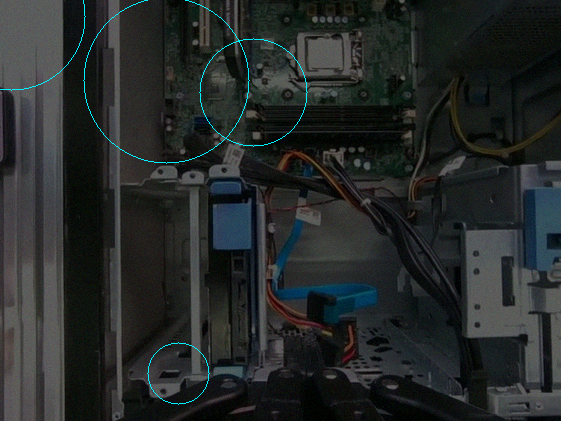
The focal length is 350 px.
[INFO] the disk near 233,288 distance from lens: 20.1 cm
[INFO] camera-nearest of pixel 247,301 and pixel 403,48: pixel 247,301
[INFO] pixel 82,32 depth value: 17.9 cm
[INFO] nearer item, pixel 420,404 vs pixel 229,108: pixel 420,404
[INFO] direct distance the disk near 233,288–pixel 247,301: 1.1 cm
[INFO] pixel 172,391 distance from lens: 19.4 cm
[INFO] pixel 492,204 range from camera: 22.2 cm
